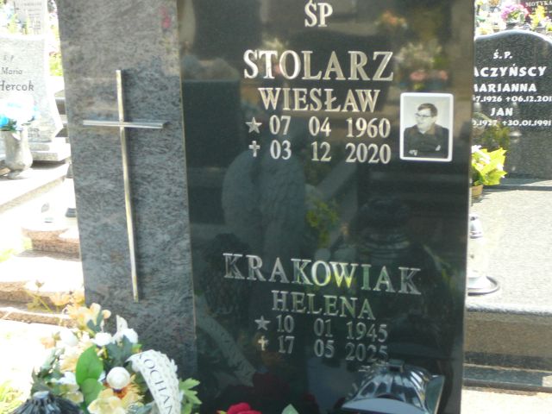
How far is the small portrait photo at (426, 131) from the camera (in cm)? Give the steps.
Endpoints: (426, 92), (426, 161)
True size ≈ 12.2 cm
Size in pixels = 161 - 92 = 69 px
Focal length ≈ 830 px
Depth = focal length × true size / size in pixels = 830 × 12.2 / 69 = 146.8 cm
